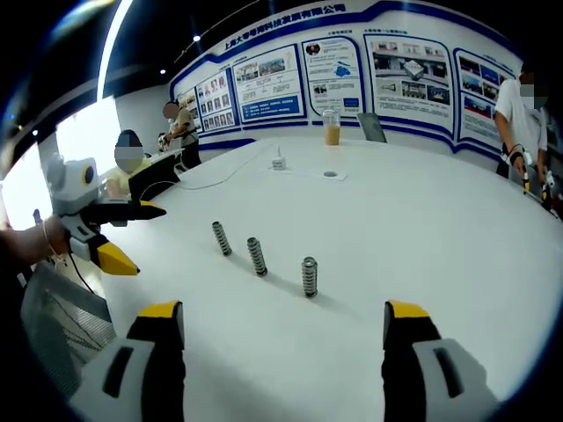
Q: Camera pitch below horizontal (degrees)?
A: About 31 deg
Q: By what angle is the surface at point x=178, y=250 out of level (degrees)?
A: About 0 deg
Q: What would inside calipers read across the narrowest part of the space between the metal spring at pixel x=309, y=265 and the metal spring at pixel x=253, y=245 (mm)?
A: About 61 millimetres
